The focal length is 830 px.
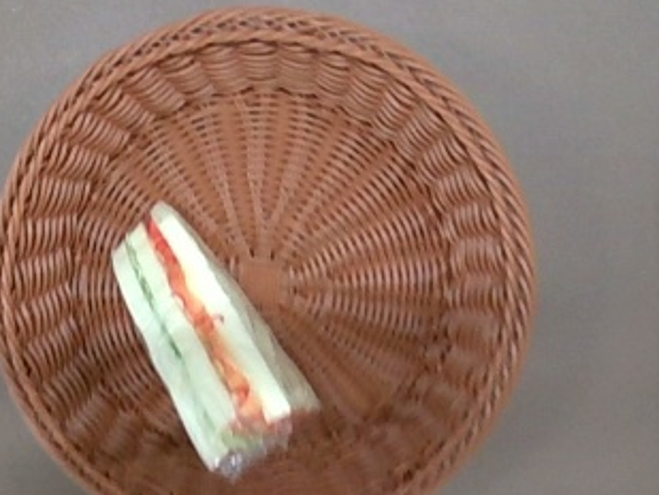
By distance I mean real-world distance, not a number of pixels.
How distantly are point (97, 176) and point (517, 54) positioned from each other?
25.0 centimetres

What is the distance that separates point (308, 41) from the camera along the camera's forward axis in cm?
42.7

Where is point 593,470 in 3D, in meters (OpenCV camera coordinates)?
(0.166, 0.141, 0.524)

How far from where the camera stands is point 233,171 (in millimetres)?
471

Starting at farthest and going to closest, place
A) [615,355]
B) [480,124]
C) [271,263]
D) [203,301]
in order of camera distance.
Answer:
[615,355] → [271,263] → [480,124] → [203,301]

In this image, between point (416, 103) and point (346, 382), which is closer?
point (416, 103)

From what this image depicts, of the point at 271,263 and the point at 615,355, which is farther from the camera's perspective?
the point at 615,355

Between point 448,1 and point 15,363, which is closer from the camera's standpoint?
point 15,363

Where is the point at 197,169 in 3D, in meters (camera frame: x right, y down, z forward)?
(-0.075, -0.043, 0.470)

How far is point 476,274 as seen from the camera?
47.3cm

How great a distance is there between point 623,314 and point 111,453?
1.043 ft

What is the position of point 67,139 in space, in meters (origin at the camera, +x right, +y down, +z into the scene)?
(-0.138, -0.056, 0.430)

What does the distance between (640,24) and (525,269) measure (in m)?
0.166

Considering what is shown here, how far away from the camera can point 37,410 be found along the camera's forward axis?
0.436 metres

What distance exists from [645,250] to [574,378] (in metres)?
0.087

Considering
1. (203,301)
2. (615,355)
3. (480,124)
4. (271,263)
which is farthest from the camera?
(615,355)

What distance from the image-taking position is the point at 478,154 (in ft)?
1.438

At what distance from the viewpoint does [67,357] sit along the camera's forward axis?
465 millimetres

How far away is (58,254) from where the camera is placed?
460 millimetres

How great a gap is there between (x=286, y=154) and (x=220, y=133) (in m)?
0.039

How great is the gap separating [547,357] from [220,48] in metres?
0.267

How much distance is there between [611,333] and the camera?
0.517 meters

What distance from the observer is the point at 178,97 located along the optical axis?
1.506ft
